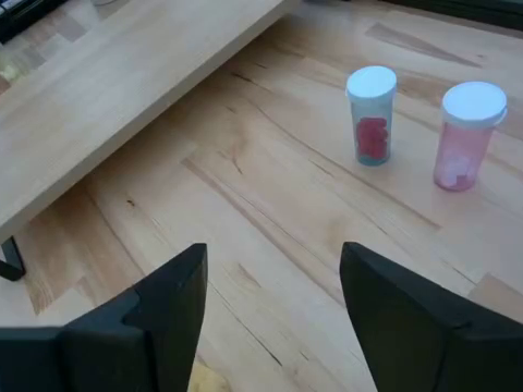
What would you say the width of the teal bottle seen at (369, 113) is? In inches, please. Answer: 0.9
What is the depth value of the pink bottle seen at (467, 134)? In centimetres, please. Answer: 17.4
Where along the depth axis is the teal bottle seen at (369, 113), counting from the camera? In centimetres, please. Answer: 20.2
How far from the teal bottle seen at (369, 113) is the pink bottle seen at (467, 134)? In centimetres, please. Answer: 5.1
